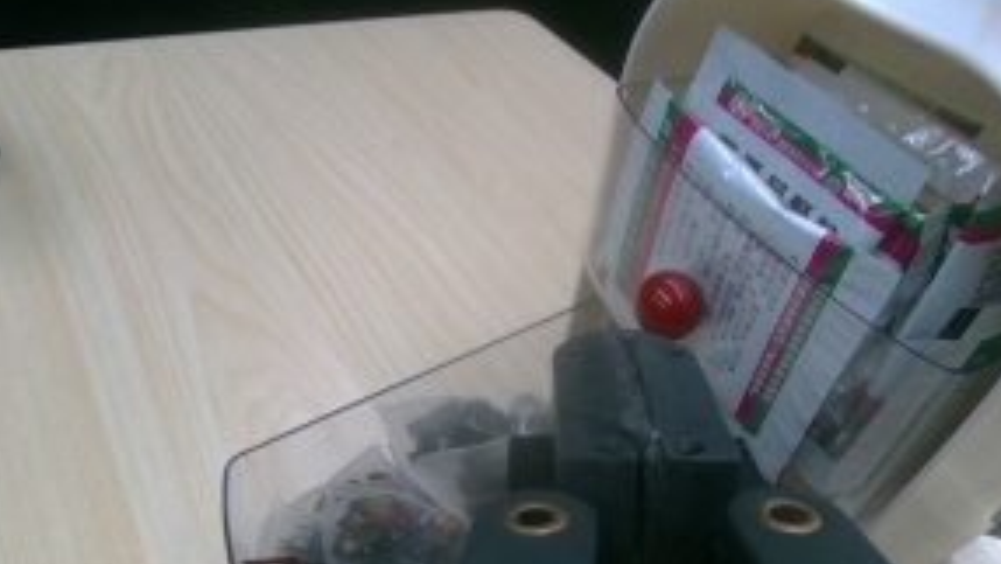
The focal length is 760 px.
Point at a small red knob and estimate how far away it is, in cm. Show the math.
Position in the image: (666, 299)
Endpoints: (639, 288), (698, 318)
Size in pixels = √((698 − 639)² + (318 − 288)²) = 66 px
True size ≈ 1.6 cm
Depth = focal length × true size ÷ size in pixels = 760 × 1.6 ÷ 66 = 18.4 cm
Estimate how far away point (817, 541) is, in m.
0.069
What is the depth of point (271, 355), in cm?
33.8
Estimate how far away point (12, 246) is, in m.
0.363
